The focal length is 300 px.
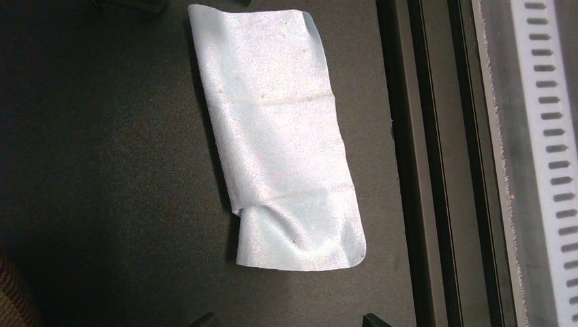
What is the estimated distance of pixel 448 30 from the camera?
7.31 inches

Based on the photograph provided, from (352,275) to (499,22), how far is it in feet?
0.615

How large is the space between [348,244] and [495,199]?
0.106 m

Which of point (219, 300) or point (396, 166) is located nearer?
point (219, 300)

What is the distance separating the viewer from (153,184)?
5.42 inches

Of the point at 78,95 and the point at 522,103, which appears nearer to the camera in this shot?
the point at 78,95

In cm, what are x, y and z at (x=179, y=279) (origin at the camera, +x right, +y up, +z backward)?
(-5.2, -5.3, -13.7)

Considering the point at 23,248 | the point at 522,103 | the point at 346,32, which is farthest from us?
the point at 522,103

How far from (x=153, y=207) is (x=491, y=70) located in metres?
0.213

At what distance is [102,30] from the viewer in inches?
5.42

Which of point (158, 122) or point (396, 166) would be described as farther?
point (396, 166)

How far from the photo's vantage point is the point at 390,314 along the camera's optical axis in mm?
161

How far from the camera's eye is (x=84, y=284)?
12.8 centimetres

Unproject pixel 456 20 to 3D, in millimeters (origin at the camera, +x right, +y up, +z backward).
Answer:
(106, 93, -189)

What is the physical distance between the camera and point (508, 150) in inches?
7.32

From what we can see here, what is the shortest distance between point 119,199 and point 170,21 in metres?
0.089

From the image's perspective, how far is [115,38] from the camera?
0.455 feet

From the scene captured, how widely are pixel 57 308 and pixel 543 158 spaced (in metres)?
0.281

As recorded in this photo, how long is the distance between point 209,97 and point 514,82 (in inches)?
7.58

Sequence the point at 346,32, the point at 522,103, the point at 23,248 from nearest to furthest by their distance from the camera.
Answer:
the point at 23,248 < the point at 346,32 < the point at 522,103

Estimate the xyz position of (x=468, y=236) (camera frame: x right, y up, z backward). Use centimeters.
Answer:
(10.7, -4.2, -17.7)

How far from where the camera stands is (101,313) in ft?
0.421

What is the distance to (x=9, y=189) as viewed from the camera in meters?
0.124
